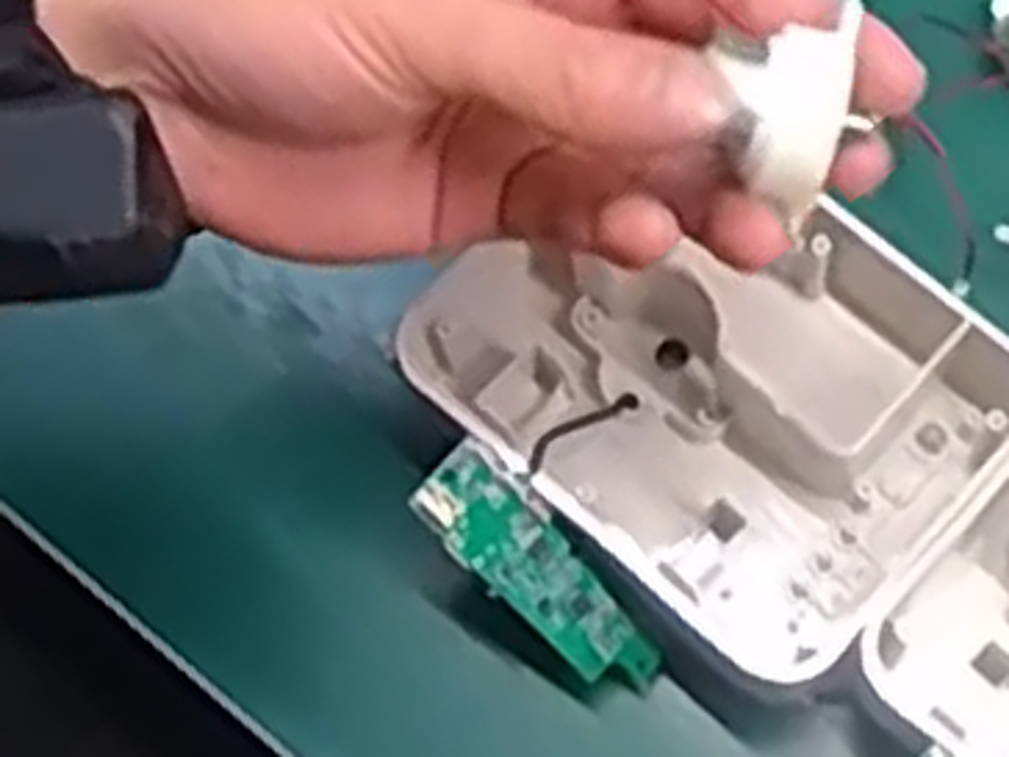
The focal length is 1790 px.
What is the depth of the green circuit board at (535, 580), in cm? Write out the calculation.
Opposite edges: (435, 468), (645, 687)
True size ≈ 7.0 cm
Apparent size = √((645 − 435)² + (687 − 468)²) = 303 px
Depth = focal length × true size / apparent size = 1790 × 7.0 / 303 = 41.4 cm
